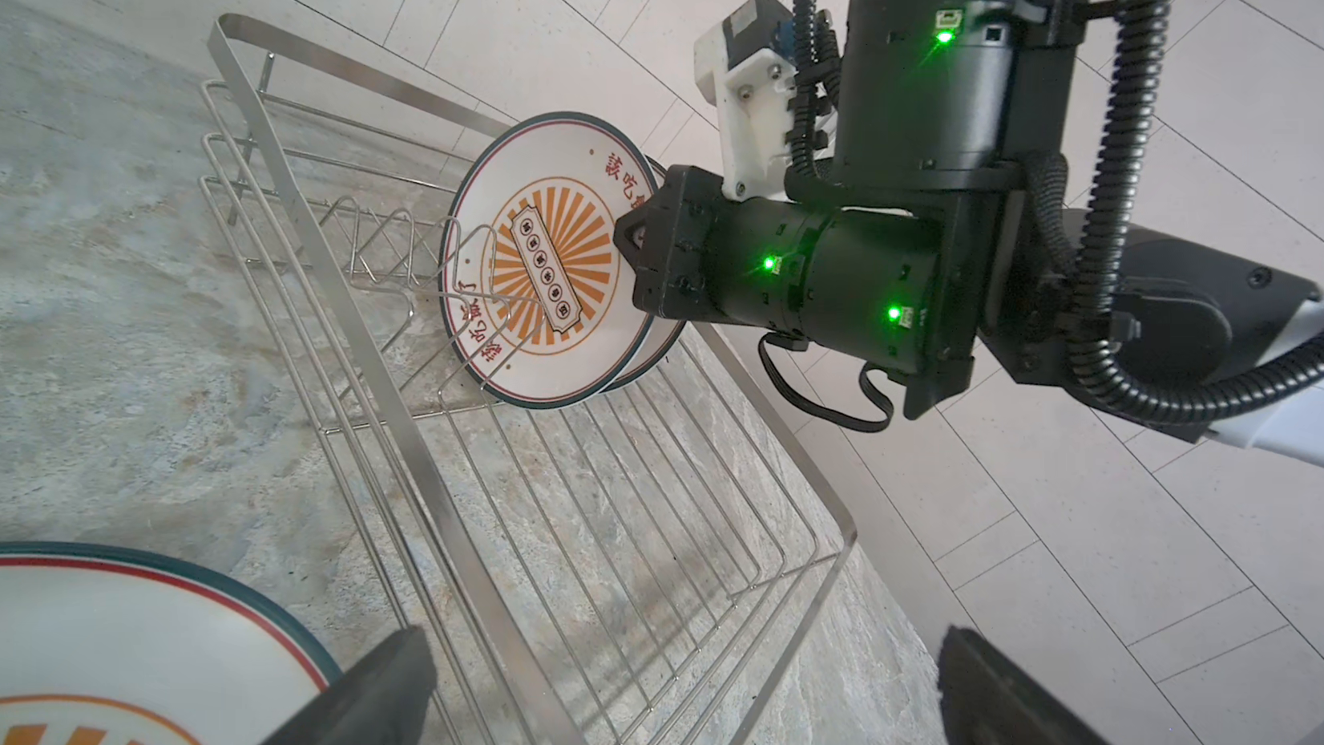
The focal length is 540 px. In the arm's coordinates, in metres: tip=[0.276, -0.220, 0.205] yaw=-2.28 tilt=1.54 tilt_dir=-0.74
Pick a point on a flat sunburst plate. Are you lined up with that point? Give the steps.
Flat sunburst plate: pixel (64, 653)
Spot straight below the gripper: below the image
Error right in the image ≈ -0.102 m
Error up in the image ≈ 0.045 m
Image right, in the arm's axes = (cos(yaw), sin(yaw)) = (cos(-2.28), sin(-2.28)) = (-0.651, -0.759)
Image up, in the arm's axes = (-sin(yaw), cos(yaw)) = (0.759, -0.651)
Move = error right × image right + error up × image up = -0.102 × (-0.651, -0.759) + 0.045 × (0.759, -0.651) = (0.101, 0.048) m
New position = tip + move = (0.276, -0.220) + (0.101, 0.048) = (0.377, -0.172) m
Distance to move = √(0.101² + 0.048²) = 0.112 m
Lined up (within 0.02 m)? 0.112 ≥ 0.02, so no
